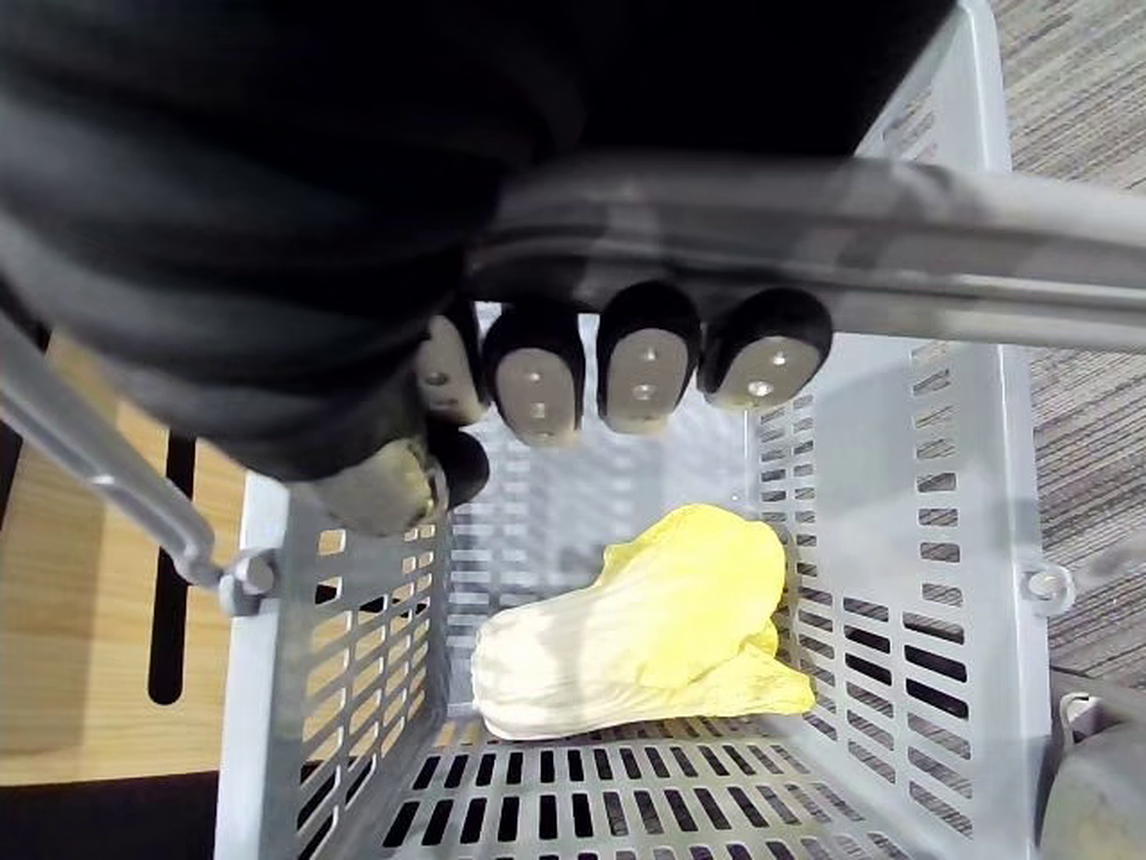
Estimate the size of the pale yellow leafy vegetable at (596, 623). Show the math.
Physical size ≈ 16.1 cm
Endpoints: (479, 636), (776, 605)
Apparent size = sqrt((776 - 479)^2 + (636 - 605)^2) = 299 px
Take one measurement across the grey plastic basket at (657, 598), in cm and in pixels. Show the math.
Physical size ≈ 23.1 cm
Endpoints: (274, 598), (1023, 598)
Apparent size = 1023 - 274 = 749 px
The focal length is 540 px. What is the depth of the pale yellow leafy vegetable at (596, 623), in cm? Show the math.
Distance = focal length * physical size / apparent size = 540 * 16.1 / 299 = 29.1 cm
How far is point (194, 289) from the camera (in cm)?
4.8
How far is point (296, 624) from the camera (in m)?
0.159
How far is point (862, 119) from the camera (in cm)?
6.2
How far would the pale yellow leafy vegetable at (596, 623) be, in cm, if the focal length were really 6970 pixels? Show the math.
Distance = focal length * physical size / apparent size = 6970 * 16.1 / 299 = 375.3 cm
